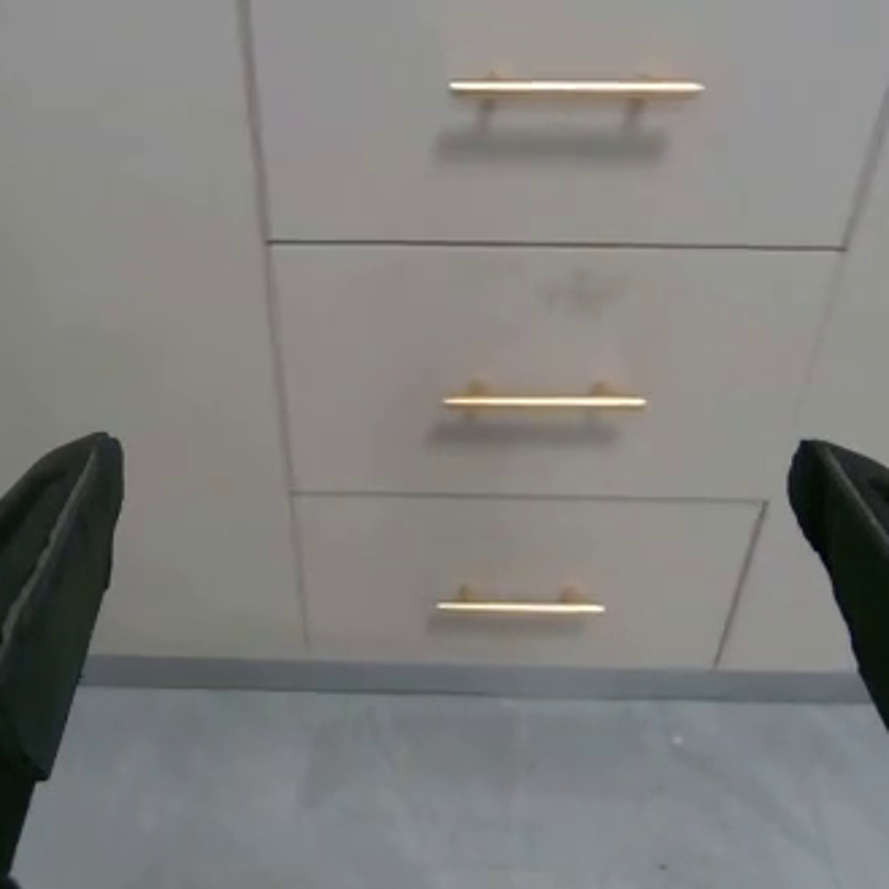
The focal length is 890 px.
[INFO] the drawers real-world length (cm): 38.2
[INFO] measured depth of the drawers (cm): 63.2
